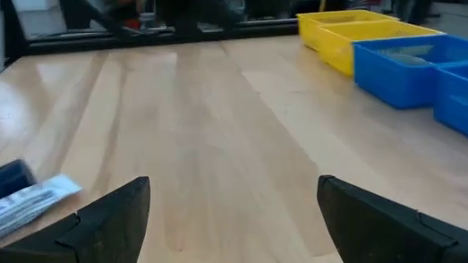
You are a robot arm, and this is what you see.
Q: How far the fingers are from the blue bin located at (463, 92)?
A: 311mm
B: 186mm
A: A
